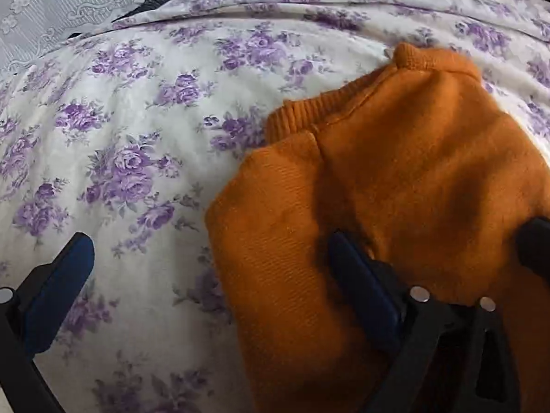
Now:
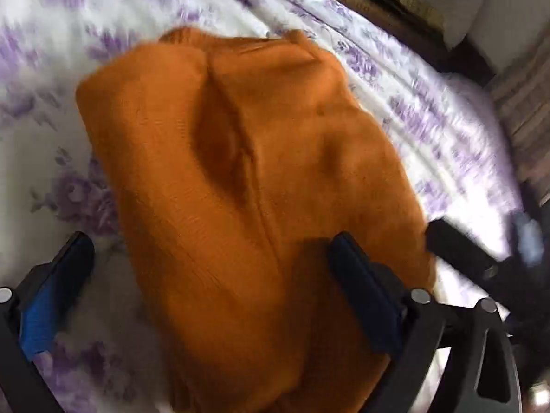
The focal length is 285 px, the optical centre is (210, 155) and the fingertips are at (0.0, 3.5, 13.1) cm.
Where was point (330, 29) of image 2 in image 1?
[442, 14]
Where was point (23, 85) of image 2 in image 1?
[159, 194]
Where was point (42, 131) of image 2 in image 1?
[183, 234]
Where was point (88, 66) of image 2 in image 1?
[217, 160]
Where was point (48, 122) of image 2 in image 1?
[188, 225]
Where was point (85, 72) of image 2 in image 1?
[215, 169]
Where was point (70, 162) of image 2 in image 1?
[211, 259]
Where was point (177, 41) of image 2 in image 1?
[284, 128]
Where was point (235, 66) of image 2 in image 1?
[347, 134]
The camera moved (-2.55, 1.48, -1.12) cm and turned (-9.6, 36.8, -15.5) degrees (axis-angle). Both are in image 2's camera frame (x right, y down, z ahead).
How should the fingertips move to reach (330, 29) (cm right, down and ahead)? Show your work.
Match in image 1: (442, 14)
Lens distortion: too large to triangulate
Depth ≈ 26.8 cm
Right of the camera ≈ 13.1 cm
Down from the camera ≈ -13.7 cm
From the fingertips = (right, down, depth) - fingertips = (13.1, -13.7, 26.8) - (0.0, 3.5, 13.1) = (13.1, -17.2, 13.7) cm
Between the fingers? no
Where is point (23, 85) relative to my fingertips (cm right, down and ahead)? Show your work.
Match in image 1: (159, 194)
Lens distortion: too large to triangulate
Depth ≈ 12.9 cm
Right of the camera ≈ -10.3 cm
Down from the camera ≈ -3.8 cm
From the fingertips = (right, down, depth) - fingertips = (-10.3, -3.8, 12.9) - (0.0, 3.5, 13.1) = (-10.3, -7.3, -0.2) cm
Between the fingers? no
